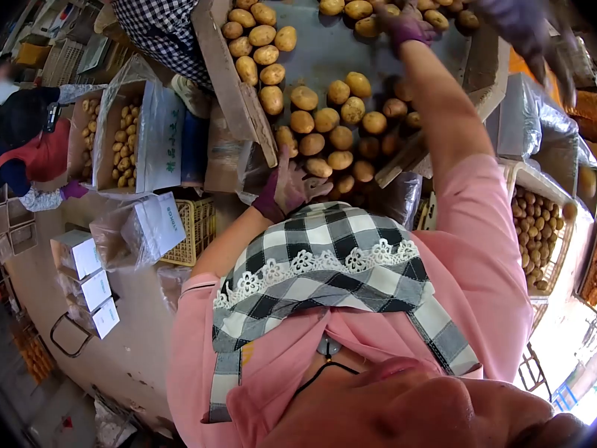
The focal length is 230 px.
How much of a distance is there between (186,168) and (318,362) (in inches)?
36.65

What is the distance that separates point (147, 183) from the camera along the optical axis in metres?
0.658

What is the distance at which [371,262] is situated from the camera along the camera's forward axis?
20.6cm

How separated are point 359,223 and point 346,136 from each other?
0.237 meters

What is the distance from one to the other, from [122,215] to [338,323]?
0.963 meters

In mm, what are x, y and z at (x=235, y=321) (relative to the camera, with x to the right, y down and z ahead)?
(-58, 91, 197)

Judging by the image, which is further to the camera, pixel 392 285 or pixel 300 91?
pixel 300 91

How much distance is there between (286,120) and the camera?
430mm

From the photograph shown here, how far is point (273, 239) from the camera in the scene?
0.263 meters

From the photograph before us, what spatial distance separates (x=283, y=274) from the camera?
0.710ft

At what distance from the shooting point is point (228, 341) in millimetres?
189

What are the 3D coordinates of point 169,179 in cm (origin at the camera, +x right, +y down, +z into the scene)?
(-50.9, -17.6, 79.6)

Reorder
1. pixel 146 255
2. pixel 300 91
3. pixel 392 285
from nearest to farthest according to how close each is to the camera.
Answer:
pixel 392 285, pixel 300 91, pixel 146 255

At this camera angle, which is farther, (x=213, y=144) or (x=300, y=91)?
(x=213, y=144)

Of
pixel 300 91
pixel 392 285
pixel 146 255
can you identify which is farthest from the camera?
pixel 146 255

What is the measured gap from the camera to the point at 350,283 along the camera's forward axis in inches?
7.54

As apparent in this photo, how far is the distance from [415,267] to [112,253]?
1214 millimetres

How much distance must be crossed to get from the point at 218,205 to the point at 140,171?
802 millimetres

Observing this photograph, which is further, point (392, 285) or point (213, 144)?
point (213, 144)

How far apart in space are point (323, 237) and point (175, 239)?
3.074 feet

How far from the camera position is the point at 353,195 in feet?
2.347

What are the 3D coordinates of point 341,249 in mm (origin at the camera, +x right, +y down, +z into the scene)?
(46, 27, 241)

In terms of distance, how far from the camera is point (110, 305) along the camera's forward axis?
1338 millimetres
